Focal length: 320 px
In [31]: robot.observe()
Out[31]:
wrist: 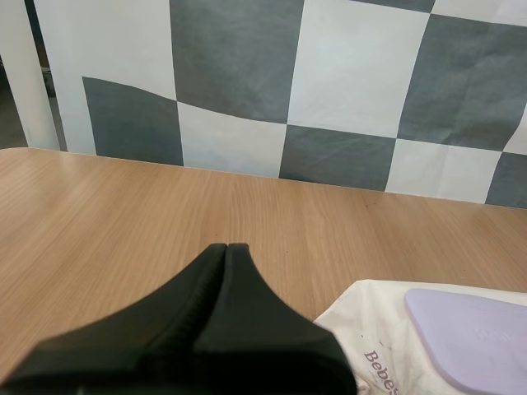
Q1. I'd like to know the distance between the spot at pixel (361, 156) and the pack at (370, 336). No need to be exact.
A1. Approximately 287 millimetres.

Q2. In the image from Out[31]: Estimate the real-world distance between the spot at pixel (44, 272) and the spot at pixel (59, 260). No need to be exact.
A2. Approximately 16 millimetres.

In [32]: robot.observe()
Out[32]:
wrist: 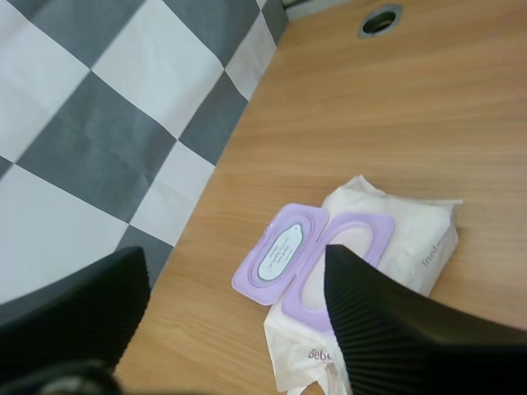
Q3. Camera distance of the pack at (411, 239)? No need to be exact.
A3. Approximately 254 millimetres.

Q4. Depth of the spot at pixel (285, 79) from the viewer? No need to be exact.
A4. Approximately 597 millimetres.

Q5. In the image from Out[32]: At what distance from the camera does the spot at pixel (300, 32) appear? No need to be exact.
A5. Approximately 667 millimetres.

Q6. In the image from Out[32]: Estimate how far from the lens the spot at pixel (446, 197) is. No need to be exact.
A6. Approximately 327 millimetres.

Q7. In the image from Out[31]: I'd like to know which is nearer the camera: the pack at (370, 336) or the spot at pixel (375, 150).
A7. The pack at (370, 336).

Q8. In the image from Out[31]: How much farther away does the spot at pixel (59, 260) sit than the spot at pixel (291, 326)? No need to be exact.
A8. Approximately 220 millimetres.

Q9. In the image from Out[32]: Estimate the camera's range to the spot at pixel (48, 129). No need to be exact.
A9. Approximately 399 millimetres.

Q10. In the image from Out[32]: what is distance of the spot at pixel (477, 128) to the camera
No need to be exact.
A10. Approximately 349 millimetres.

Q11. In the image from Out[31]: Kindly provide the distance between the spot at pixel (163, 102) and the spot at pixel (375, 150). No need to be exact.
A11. Approximately 303 millimetres.

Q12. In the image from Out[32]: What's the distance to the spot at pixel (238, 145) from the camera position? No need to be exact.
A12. Approximately 561 millimetres.

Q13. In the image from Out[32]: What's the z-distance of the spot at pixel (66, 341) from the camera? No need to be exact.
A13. Approximately 75 millimetres.

